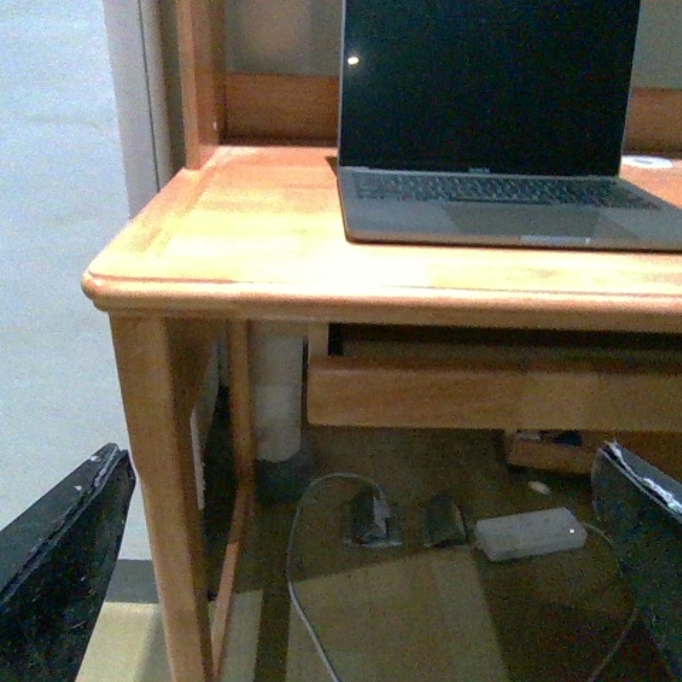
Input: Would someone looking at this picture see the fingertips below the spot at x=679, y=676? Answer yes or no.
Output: No.
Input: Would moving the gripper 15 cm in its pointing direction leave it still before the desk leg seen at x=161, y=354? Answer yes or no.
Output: yes
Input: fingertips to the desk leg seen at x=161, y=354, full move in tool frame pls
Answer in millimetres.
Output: It's 114 mm left, 132 mm down and 263 mm forward.
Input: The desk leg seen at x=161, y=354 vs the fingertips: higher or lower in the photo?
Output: In the photo, the desk leg seen at x=161, y=354 appears higher than the fingertips.
